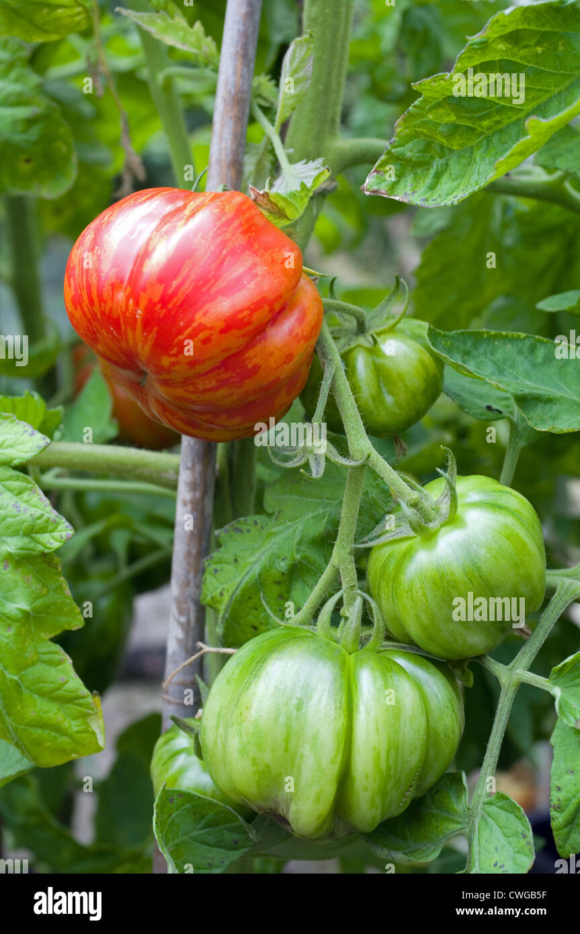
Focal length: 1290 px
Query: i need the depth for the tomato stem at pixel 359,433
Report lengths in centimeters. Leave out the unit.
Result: 41.1
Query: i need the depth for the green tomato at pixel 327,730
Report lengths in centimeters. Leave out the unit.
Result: 38.0
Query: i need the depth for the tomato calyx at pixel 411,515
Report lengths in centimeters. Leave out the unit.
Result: 39.8
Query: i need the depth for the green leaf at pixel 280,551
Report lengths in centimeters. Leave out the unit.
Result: 45.2
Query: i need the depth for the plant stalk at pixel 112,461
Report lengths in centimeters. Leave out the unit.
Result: 49.6
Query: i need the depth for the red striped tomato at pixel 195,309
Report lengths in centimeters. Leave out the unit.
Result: 38.8
